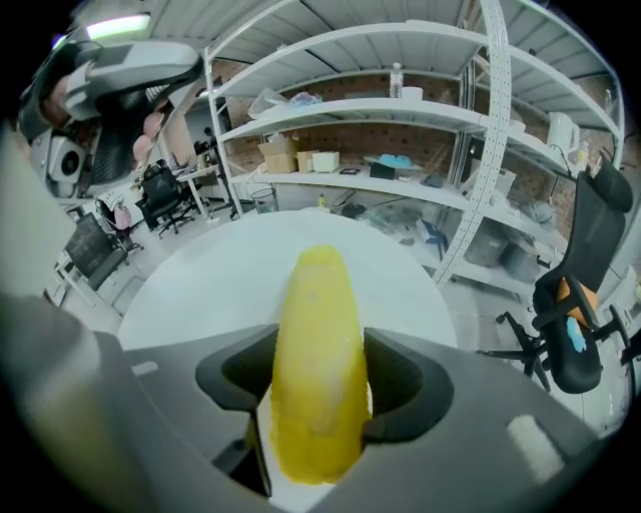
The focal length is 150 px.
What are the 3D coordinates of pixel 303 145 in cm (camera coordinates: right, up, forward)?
(-14.1, 83.3, 101.6)

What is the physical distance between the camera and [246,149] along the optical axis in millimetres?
1726

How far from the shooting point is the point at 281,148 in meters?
0.898

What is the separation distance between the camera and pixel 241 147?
5.707 feet

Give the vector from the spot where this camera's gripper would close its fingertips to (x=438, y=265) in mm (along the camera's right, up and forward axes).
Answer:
(741, -19, 711)

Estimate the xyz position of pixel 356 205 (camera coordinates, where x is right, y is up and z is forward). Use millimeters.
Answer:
(313, 443, 1346)

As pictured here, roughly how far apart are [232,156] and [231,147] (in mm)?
141

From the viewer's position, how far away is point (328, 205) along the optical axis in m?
1.406

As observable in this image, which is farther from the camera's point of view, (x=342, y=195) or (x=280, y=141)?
(x=342, y=195)

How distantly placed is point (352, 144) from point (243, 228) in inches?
52.39

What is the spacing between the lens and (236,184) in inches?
84.94

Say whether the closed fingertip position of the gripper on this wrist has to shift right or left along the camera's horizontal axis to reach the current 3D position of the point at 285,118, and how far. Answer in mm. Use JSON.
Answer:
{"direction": "left", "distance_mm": 211}

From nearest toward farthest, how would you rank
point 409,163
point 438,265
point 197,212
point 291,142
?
point 409,163 → point 438,265 → point 291,142 → point 197,212

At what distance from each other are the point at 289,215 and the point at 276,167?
92.9cm

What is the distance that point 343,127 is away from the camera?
3.616 ft

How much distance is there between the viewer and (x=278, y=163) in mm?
996

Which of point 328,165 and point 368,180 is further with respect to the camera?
point 328,165

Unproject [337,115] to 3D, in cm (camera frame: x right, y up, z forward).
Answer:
(9.9, 92.9, 80.3)

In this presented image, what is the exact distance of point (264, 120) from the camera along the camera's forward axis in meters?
0.768

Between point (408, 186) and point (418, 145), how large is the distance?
639mm

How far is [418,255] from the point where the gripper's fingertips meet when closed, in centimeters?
99.5

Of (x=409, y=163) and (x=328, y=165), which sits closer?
(x=409, y=163)

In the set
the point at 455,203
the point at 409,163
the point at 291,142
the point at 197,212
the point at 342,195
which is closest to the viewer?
the point at 455,203

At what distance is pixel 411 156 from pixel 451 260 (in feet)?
2.870

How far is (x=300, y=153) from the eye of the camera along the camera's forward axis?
2.957 feet

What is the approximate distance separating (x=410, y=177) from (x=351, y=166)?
0.452 metres
